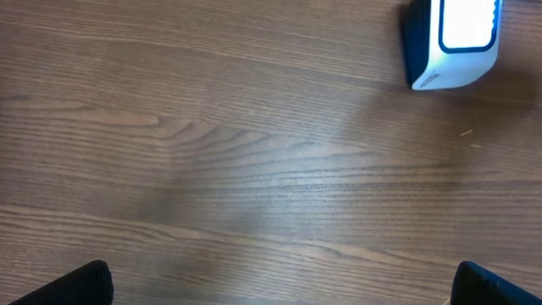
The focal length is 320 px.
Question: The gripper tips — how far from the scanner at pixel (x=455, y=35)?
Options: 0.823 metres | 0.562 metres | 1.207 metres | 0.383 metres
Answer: 0.383 metres

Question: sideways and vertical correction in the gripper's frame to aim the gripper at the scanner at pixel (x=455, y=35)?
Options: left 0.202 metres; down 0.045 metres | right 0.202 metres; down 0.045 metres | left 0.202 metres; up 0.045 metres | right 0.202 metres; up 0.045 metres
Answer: right 0.202 metres; up 0.045 metres

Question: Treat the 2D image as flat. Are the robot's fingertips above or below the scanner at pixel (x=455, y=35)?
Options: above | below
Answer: below

